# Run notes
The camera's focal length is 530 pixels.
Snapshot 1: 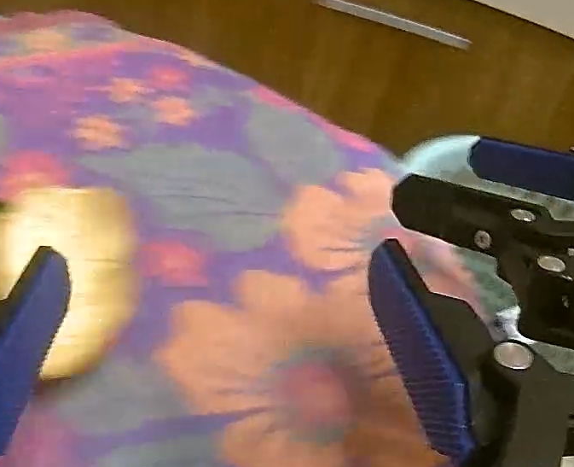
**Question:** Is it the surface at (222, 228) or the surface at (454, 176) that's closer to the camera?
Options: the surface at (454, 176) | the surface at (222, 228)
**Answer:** the surface at (222, 228)

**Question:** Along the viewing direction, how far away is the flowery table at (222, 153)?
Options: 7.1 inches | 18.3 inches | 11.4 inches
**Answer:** 11.4 inches

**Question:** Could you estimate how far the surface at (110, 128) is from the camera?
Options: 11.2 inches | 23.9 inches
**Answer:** 11.2 inches

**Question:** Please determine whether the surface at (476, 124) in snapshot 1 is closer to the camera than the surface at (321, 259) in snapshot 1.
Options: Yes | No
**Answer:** No

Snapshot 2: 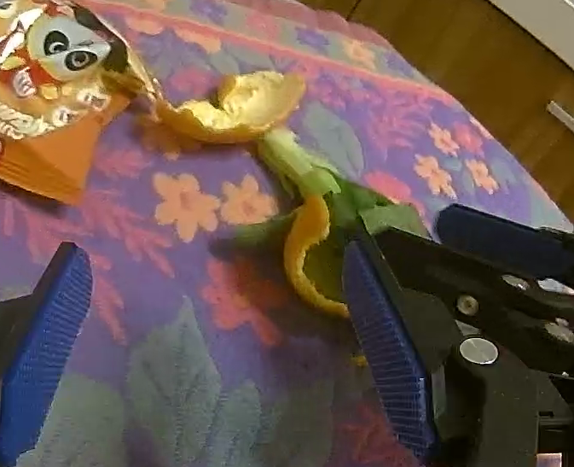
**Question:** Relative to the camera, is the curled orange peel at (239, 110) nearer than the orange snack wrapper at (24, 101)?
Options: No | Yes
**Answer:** No

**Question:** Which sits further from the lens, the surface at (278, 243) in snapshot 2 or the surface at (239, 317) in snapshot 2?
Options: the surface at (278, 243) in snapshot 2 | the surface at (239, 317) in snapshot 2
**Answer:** the surface at (278, 243) in snapshot 2

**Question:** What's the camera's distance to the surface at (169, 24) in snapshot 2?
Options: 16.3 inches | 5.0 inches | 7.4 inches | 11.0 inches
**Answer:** 11.0 inches

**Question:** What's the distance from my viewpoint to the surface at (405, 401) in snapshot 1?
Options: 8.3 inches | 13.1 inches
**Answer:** 8.3 inches

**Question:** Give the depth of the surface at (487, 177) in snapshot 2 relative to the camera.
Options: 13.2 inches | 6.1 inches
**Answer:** 13.2 inches

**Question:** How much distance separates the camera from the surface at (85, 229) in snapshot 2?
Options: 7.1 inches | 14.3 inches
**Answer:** 7.1 inches

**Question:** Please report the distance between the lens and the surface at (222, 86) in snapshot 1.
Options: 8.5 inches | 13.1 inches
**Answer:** 13.1 inches

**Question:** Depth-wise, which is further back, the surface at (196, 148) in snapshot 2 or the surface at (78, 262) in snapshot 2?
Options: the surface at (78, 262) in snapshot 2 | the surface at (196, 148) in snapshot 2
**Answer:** the surface at (196, 148) in snapshot 2

